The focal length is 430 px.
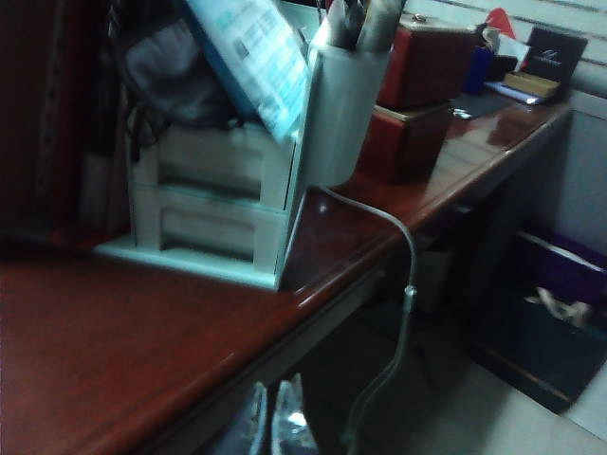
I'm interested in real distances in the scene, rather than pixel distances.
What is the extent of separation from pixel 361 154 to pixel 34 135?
0.366 m

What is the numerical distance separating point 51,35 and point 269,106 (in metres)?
0.154

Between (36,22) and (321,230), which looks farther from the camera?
(321,230)

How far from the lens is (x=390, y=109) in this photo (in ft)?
1.721

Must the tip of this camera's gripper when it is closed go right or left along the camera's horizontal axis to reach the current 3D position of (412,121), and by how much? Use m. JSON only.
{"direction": "right", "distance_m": 0.133}

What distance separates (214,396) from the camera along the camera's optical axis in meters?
0.272

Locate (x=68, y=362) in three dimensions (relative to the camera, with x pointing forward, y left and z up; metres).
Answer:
(0.263, 0.145, -0.083)

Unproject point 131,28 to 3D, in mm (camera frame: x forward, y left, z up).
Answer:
(274, 112, 125)

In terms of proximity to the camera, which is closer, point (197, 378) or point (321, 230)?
point (197, 378)

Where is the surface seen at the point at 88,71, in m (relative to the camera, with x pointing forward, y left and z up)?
(0.290, 0.147, 0.103)

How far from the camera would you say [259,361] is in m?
0.303

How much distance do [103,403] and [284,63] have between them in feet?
0.764

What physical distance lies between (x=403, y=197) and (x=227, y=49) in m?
0.332

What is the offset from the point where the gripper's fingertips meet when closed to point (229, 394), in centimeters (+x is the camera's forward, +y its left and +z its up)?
(19.0, 4.4, -7.4)

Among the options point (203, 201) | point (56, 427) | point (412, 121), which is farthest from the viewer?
point (412, 121)

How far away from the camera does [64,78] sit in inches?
11.36

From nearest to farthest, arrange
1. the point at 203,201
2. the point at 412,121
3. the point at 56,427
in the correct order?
the point at 56,427, the point at 203,201, the point at 412,121

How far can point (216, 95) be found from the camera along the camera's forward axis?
0.281 m

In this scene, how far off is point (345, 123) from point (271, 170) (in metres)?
0.059

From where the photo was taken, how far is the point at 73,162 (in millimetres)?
322

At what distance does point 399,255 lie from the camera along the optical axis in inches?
17.93

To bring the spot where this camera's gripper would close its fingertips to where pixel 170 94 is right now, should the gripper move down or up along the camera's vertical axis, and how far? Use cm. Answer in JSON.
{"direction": "up", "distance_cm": 11.9}

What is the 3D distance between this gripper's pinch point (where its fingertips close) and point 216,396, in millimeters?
199

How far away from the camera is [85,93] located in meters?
0.297

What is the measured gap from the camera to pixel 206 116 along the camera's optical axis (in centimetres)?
27.2

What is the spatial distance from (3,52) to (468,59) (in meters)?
0.521
